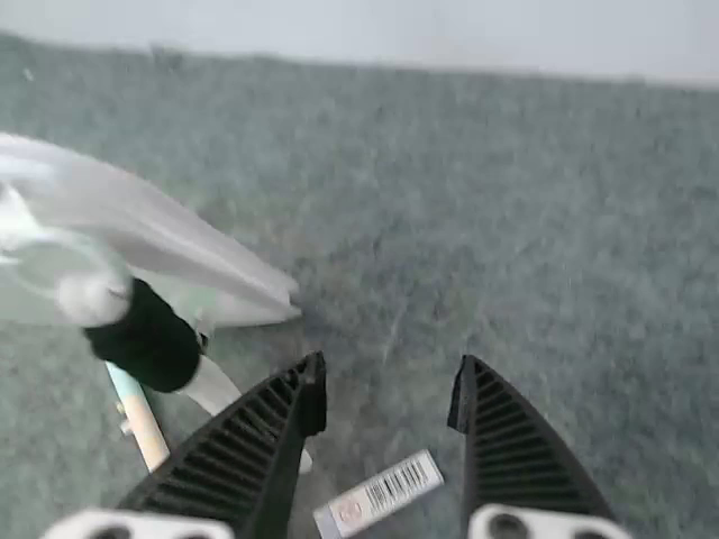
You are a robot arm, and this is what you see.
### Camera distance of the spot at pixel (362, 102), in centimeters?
43.8 cm

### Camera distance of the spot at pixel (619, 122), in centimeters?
37.7 cm

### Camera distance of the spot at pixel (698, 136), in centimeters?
35.8 cm

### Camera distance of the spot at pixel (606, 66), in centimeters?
39.7 cm

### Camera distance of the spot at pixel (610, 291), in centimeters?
30.7 cm

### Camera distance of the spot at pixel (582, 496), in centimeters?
8.0 cm

